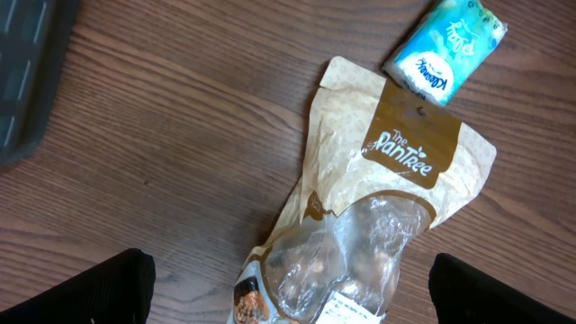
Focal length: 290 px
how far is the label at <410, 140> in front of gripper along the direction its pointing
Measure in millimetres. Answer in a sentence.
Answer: Along where the gripper points, the separation between its tips and the label at <410, 140> is 120 mm.
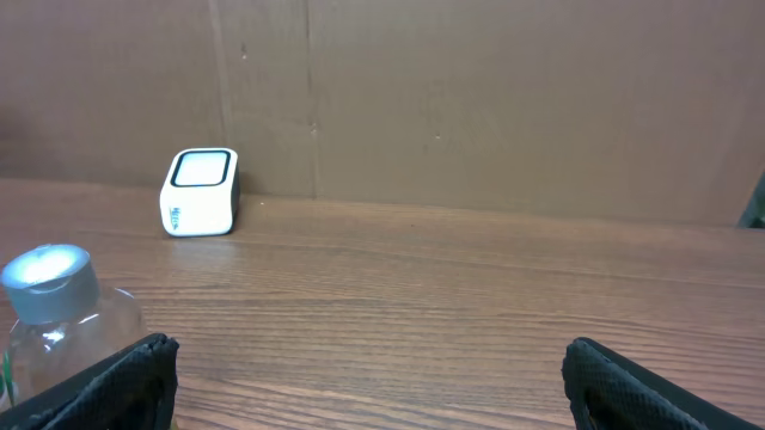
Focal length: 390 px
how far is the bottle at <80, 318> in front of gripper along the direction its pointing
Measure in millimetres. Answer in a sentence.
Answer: Along where the gripper points, the separation between its tips and the bottle at <80, 318> is 69 mm.
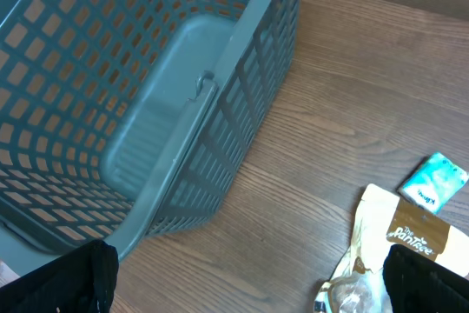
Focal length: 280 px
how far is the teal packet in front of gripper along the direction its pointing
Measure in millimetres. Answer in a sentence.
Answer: Along where the gripper points, the separation between its tips and the teal packet is 256 mm.
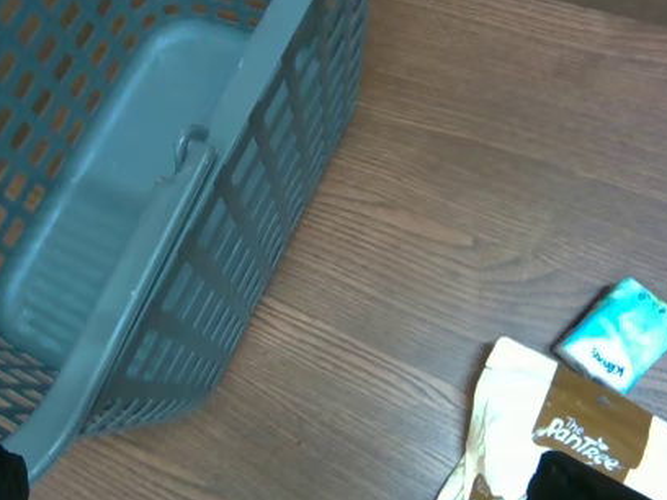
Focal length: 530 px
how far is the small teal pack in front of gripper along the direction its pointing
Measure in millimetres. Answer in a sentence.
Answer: Along where the gripper points, the separation between its tips and the small teal pack is 256 mm.
